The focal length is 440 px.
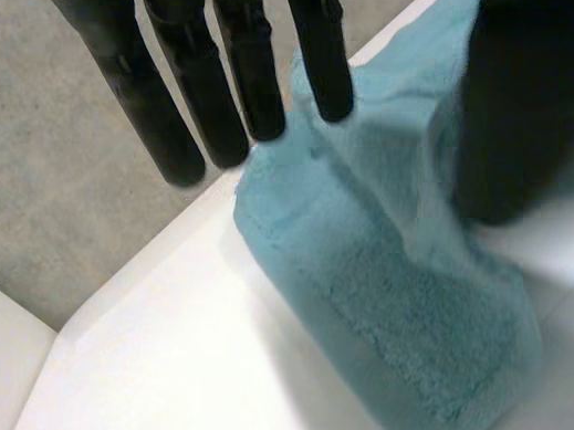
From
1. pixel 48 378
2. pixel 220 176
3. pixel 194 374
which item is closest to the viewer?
pixel 194 374

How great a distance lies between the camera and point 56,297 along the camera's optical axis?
0.600 metres

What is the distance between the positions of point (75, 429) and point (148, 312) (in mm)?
113

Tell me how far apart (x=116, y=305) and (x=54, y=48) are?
32.3 cm

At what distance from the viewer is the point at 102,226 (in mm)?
597

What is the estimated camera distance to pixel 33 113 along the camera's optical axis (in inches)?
21.58

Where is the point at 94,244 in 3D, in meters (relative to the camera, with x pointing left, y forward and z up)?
(0.259, 0.600, -0.040)

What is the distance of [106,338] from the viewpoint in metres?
0.444

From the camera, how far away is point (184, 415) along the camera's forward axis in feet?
0.938

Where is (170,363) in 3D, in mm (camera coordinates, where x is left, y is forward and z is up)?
(88, 340, -113)

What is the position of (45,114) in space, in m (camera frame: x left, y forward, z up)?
(0.300, 0.552, 0.126)

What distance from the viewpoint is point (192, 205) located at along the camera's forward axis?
0.605 meters

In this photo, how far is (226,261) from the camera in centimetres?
40.9

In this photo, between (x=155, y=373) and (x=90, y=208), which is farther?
(x=90, y=208)

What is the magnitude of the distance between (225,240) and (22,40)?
35.6cm

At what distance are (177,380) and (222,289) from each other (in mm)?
85

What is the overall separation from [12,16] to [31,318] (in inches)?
14.60

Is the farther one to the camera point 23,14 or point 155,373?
point 23,14

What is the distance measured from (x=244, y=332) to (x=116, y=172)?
0.363 metres

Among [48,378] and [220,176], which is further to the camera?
[220,176]

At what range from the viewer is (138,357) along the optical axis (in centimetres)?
37.4

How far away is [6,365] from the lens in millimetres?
476

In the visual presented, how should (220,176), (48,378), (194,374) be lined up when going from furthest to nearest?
(220,176) > (48,378) > (194,374)
